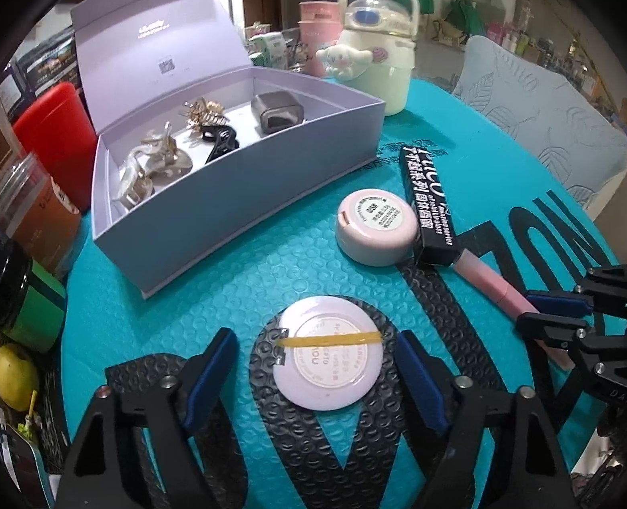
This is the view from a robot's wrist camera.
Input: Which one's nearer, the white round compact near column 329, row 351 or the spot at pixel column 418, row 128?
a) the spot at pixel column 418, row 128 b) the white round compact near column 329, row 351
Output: b
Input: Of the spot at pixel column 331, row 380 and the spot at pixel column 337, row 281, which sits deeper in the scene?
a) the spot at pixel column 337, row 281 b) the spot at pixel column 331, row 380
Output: a
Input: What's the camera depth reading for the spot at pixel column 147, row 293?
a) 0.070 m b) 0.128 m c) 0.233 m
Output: b
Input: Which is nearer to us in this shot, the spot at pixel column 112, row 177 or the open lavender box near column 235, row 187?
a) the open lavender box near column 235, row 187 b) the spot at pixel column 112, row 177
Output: a
